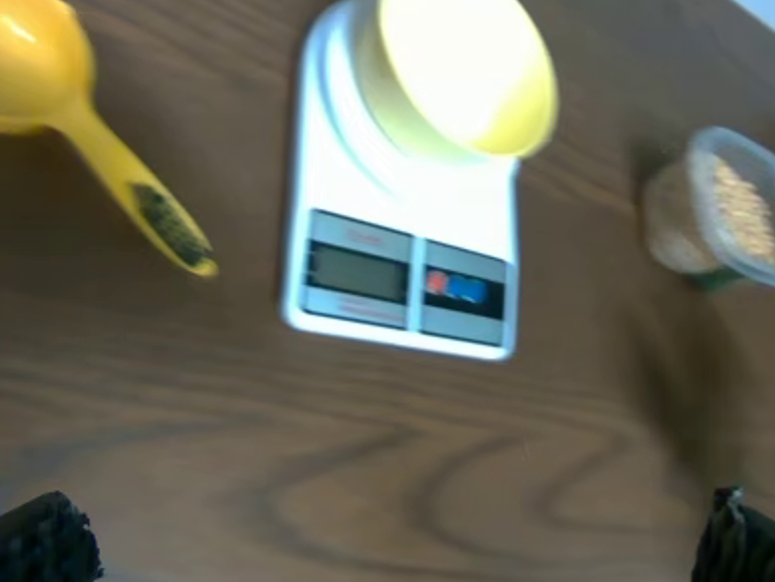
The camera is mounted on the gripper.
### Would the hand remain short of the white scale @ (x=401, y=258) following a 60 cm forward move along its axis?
No

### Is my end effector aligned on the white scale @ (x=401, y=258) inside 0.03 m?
No

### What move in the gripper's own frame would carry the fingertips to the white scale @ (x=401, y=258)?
Right: 0.1 cm, down: 6.1 cm, forward: 26.7 cm

